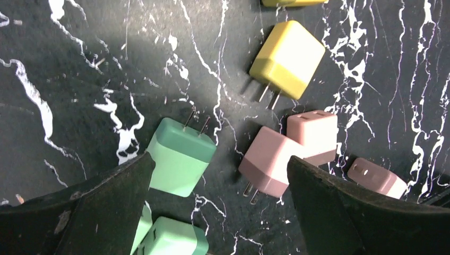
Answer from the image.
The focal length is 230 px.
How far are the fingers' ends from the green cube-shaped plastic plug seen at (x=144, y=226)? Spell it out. eight centimetres
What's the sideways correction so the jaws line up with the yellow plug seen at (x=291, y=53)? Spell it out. right by five centimetres
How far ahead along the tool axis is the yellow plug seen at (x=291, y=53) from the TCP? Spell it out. six centimetres
